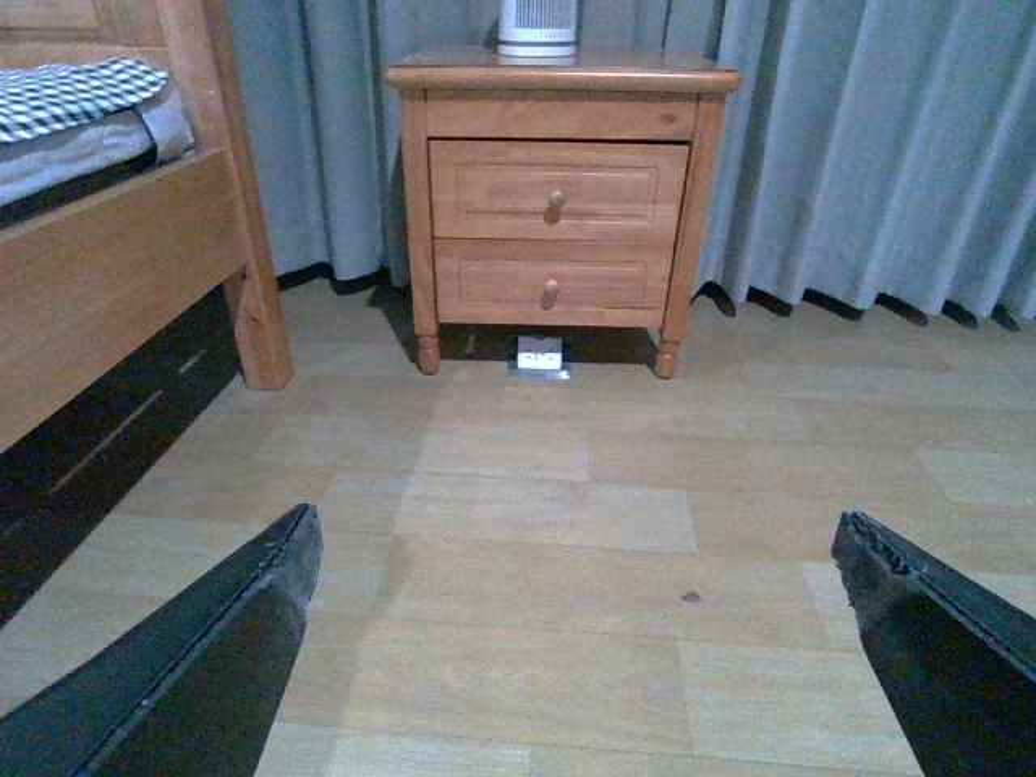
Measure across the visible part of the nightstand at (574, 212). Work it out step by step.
Physical span ≈ 43.2 cm
Edges: (407, 209), (705, 215)
Span in the image = √((705 - 407)² + (215 - 209)²) = 298 px
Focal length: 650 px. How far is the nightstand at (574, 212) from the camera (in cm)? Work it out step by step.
Depth = focal length · physical span / span in the image = 650 · 43.2 / 298 = 94.2 cm
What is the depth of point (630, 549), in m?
0.797
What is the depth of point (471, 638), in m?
0.687
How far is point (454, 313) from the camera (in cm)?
102.2
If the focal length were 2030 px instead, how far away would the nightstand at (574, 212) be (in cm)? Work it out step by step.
Depth = focal length · physical span / span in the image = 2030 · 43.2 / 298 = 294.3 cm
